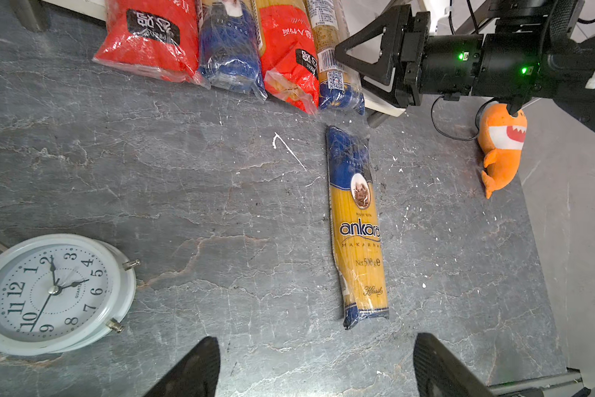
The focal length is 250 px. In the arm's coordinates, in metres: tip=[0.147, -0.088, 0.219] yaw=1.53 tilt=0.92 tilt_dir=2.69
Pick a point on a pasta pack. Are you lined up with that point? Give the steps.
Pasta pack: at (352, 198)
Where the gripper would land if it went straight down: (224, 325)
Gap right in the image ≈ 0.159 m
Gap up in the image ≈ 0.160 m
Image right, in the arm's axes = (cos(yaw), sin(yaw)) = (cos(1.53), sin(1.53)) = (0.041, 0.999)
Image up, in the arm's axes = (-sin(yaw), cos(yaw)) = (-0.999, 0.041)
Move = gap right × image right + gap up × image up = 0.159 × (0.041, 0.999) + 0.160 × (-0.999, 0.041) = (-0.153, 0.165) m
New position = tip + move = (0.147, -0.088) + (-0.153, 0.165) = (-0.006, 0.077) m
Distance to move = √((-0.153)² + 0.165²) = 0.225 m
Lined up (within 0.02 m)? 0.225 ≥ 0.02, so no
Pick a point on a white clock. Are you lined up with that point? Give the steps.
White clock: at (51, 297)
Where the gripper would land if it went straight down: (224, 325)
Gap right in the image ≈ -0.133 m
Gap up in the image ≈ 0.025 m
Image right, in the arm's axes = (cos(yaw), sin(yaw)) = (cos(1.53), sin(1.53)) = (0.041, 0.999)
Image up, in the arm's axes = (-sin(yaw), cos(yaw)) = (-0.999, 0.041)
Move = gap right × image right + gap up × image up = -0.133 × (0.041, 0.999) + 0.025 × (-0.999, 0.041) = (-0.030, -0.132) m
New position = tip + move = (0.147, -0.088) + (-0.030, -0.132) = (0.117, -0.220) m
Distance to move = √((-0.030)² + (-0.132)²) = 0.135 m
Lined up (within 0.02 m)? 0.135 ≥ 0.02, so no
